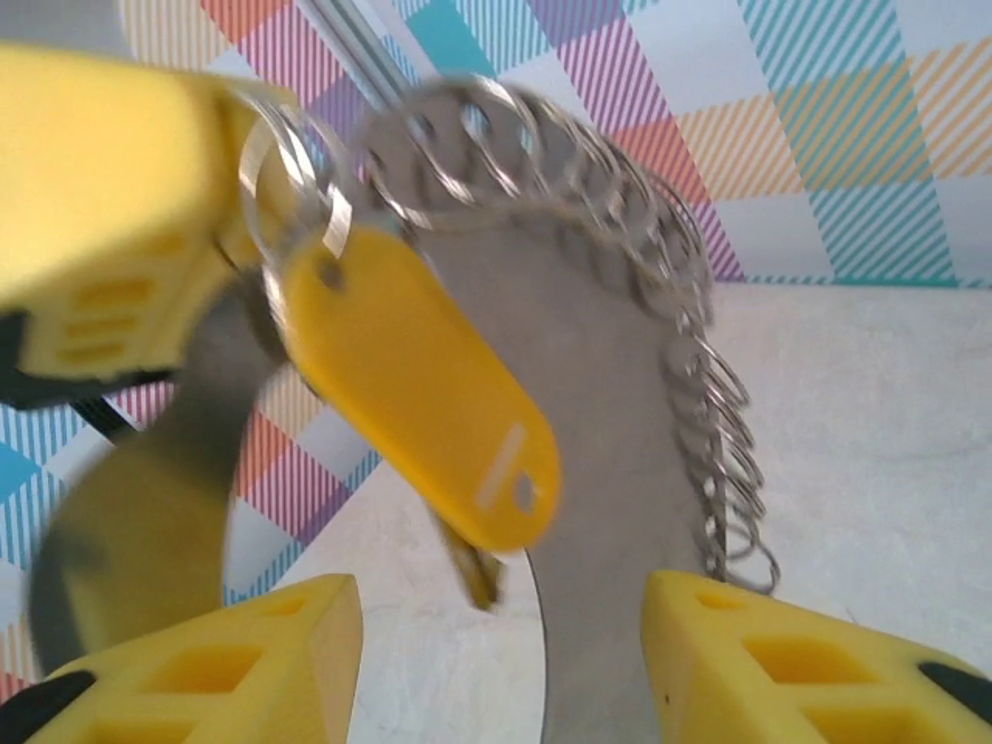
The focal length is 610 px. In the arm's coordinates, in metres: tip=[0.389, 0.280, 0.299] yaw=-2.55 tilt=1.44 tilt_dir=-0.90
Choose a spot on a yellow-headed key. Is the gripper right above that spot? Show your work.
Yellow-headed key: at (413, 378)
Spot straight below the gripper: (498, 603)
Error right in the picture ≈ 0.011 m, after correcting for the viewing angle (in raw pixels, the point is left of the landing spot)
Error up in the picture ≈ 0.006 m
Picture right, in the arm's axes = (cos(yaw), sin(yaw)) = (cos(-2.55), sin(-2.55)) = (-0.830, -0.558)
Picture up, in the arm's axes = (-sin(yaw), cos(yaw)) = (0.558, -0.830)
Move = error right × picture right + error up × picture up = 0.011 × (-0.830, -0.558) + 0.006 × (0.558, -0.830) = (-0.006, -0.011) m
Target = tip + move = (0.389, 0.280) + (-0.006, -0.011) = (0.383, 0.269) m
Length of the move = √((-0.006)² + (-0.011)²) = 0.013 m
Lined up (within 0.02 m)? 0.013 < 0.02, so yes
